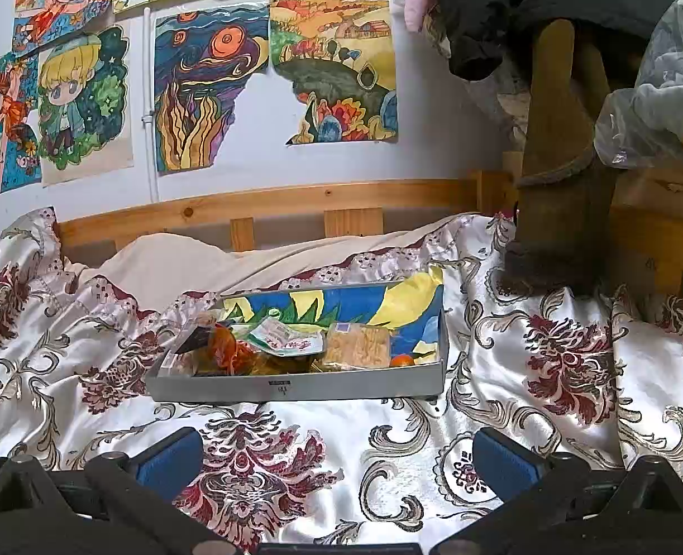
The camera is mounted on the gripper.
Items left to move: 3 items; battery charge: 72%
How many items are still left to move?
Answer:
There are 3 items left to move.
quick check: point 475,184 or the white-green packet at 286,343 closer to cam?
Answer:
the white-green packet at 286,343
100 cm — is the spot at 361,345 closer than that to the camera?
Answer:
yes
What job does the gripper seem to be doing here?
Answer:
It seems to be picking up or sorting the packaged items in the box on the bed.
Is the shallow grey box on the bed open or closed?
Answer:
The box is open, with its contents showing.
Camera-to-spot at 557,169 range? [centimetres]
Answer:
43.4 cm
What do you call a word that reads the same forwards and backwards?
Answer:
A palindrome
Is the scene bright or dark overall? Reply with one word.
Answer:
Bright
